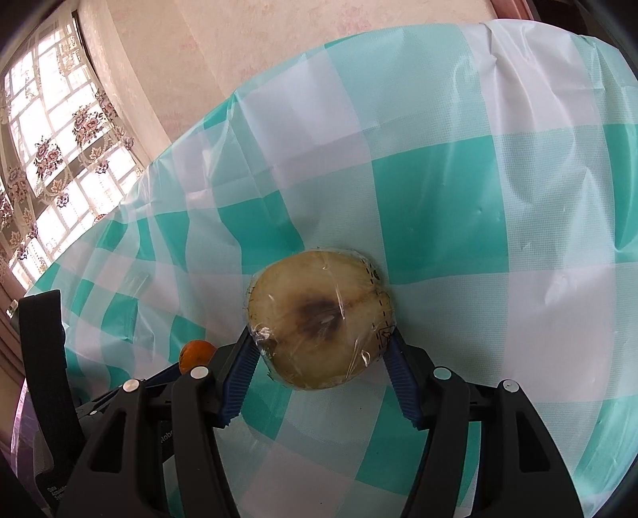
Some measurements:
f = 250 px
The depth of the surface at (x=228, y=153) exceeds that of the surface at (x=274, y=308) by 1.1 inches.
The camera sees the surface at (x=249, y=89) at a depth of 3.9 inches.
Measured in 3D, the distance from the surface at (x=358, y=157) to the surface at (x=370, y=275) is 2.1 inches.
The photo places the surface at (x=457, y=258) at a depth of 3.5 inches.
The camera is separated from the surface at (x=370, y=275) by 4.3 inches.
Of the surface at (x=165, y=120) and the surface at (x=358, y=157), the more distant from the viewpoint is the surface at (x=165, y=120).
The vector from the surface at (x=228, y=153) to the surface at (x=457, y=258) has a length of 5.3 inches.
